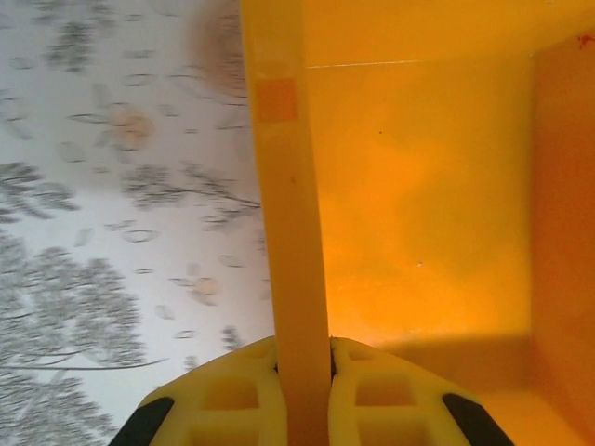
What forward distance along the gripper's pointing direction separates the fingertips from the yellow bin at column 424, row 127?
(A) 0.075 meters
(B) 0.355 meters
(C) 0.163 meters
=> A
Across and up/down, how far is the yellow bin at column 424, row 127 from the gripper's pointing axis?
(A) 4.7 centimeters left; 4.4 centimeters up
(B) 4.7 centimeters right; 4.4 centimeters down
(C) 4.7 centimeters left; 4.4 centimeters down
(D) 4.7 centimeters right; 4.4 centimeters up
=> D
